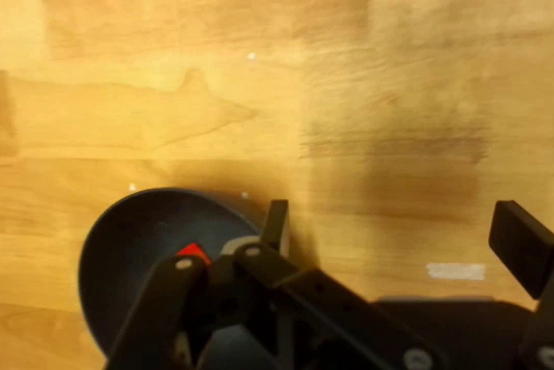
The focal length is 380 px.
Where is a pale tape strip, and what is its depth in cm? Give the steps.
Position in the image: (456, 271)
Edge pixels: (427, 271), (485, 271)
Apparent size = 485 − 427 = 58 px
Real size ≈ 4.0 cm
Distance = focal length × real size ÷ apparent size = 380 × 4.0 ÷ 58 = 26.2 cm
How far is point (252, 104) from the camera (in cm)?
28.5
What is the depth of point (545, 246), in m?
0.125
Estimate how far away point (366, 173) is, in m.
0.274
